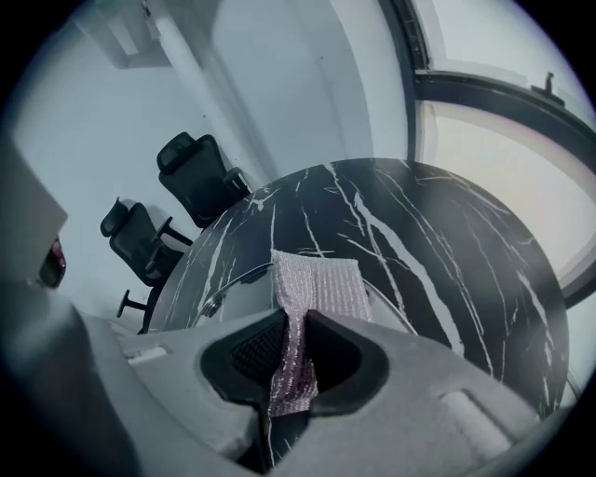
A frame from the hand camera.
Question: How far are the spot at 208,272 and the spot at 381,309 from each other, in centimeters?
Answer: It comes to 30.3 centimeters.

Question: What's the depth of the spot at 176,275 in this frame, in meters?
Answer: Roughly 0.302 meters from the viewpoint.

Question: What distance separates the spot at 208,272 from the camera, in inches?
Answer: Estimated at 10.1 inches.

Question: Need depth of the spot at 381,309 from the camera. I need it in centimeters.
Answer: About 11.9 centimeters.

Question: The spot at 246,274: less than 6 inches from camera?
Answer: No

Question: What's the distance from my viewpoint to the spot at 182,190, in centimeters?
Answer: I'd say 84.4 centimeters.

